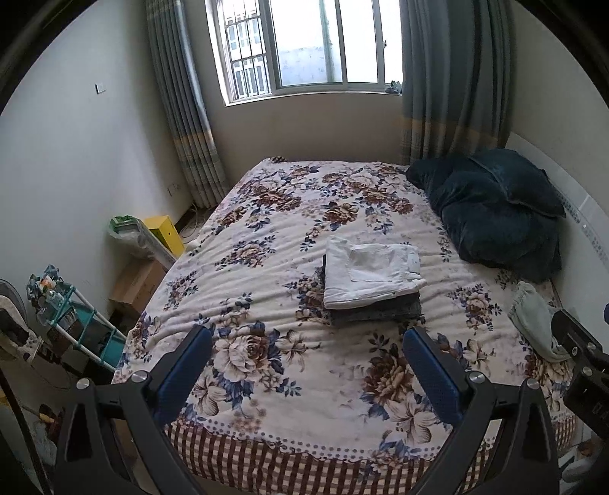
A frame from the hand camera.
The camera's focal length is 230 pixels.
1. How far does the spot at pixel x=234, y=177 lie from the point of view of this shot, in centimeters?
206.9 centimeters
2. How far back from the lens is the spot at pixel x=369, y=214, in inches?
41.6 inches
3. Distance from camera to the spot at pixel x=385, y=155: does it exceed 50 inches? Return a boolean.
true
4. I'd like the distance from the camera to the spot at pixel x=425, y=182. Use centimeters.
112.7 centimeters
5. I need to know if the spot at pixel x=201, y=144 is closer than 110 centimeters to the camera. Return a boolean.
false
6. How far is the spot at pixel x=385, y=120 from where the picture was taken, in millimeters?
1406 millimeters
